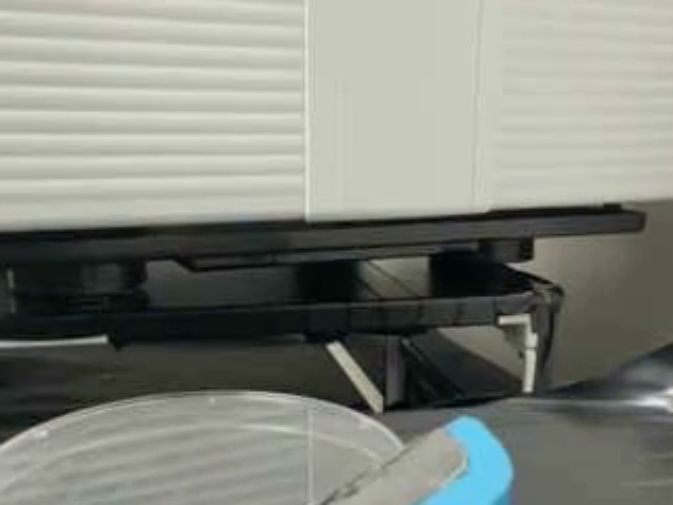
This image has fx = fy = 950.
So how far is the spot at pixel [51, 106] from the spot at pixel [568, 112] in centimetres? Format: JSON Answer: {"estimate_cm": 19.4}
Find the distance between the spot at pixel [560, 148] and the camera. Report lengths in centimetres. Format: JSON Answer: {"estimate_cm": 38.2}
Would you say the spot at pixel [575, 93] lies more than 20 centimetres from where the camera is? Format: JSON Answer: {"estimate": true}
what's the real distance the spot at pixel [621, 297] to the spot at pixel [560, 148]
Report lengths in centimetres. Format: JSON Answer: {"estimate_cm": 16.7}
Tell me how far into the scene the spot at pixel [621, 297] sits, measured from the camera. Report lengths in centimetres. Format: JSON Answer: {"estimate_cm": 52.0}
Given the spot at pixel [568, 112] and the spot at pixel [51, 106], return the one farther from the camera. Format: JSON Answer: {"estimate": "spot at pixel [568, 112]"}
